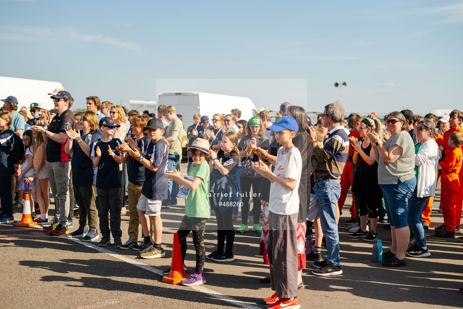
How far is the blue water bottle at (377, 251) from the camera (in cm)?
543.0
